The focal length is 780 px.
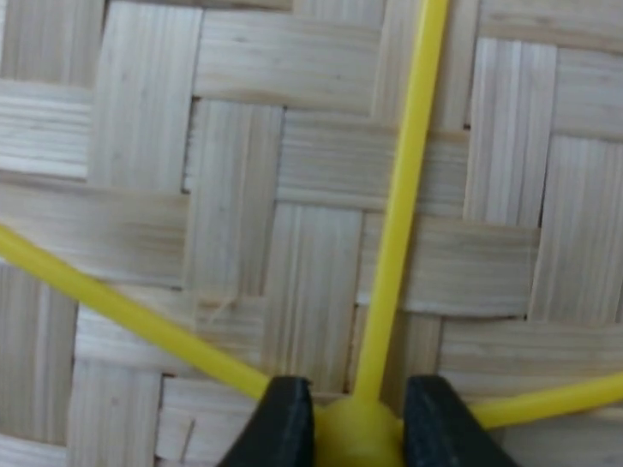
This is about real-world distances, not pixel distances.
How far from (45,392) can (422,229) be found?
0.07m

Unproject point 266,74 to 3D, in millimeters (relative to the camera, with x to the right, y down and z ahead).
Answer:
(-7, -26, 126)

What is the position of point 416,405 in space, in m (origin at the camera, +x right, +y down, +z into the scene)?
(0.014, 0.023, 0.104)

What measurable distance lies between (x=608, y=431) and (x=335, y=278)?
2.17 inches

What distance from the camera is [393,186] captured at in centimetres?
12.7

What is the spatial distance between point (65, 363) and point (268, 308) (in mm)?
37

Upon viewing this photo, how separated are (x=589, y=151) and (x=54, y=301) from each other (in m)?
0.09

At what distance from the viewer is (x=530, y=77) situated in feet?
0.41

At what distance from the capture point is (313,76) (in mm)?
126

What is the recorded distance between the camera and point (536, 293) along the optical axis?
0.429ft

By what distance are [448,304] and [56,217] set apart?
6.7 centimetres

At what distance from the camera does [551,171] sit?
128mm

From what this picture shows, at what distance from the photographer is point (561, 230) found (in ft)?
0.42

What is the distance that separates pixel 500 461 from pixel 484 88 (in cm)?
6.3

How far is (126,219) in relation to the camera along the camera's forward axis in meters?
0.13

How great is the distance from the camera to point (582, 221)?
129mm

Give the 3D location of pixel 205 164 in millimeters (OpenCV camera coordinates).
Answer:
(-18, -11, 129)

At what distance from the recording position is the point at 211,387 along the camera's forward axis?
0.443 ft
